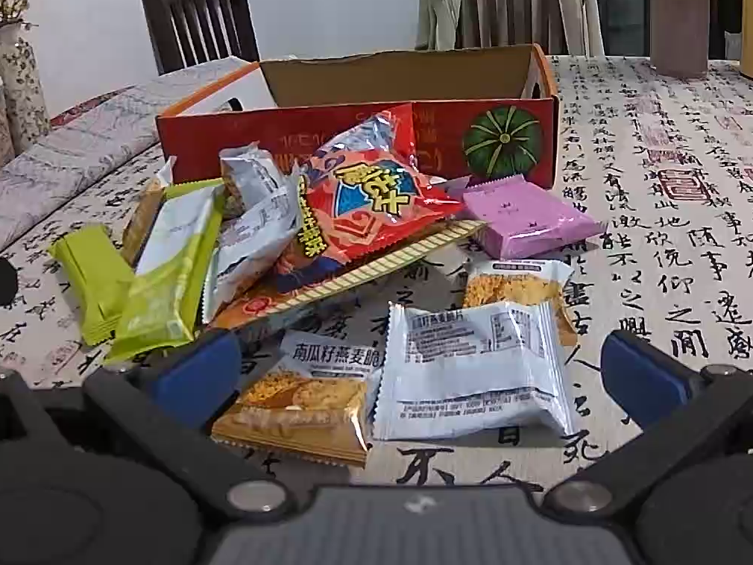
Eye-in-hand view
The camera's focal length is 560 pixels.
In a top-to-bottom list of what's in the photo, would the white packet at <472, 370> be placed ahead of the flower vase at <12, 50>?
no
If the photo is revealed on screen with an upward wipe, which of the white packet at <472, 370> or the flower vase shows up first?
the white packet
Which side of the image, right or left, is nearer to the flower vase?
left
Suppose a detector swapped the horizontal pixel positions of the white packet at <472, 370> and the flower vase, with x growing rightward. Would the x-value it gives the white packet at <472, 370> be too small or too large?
too small
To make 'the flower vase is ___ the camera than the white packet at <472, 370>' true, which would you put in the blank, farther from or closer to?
farther from
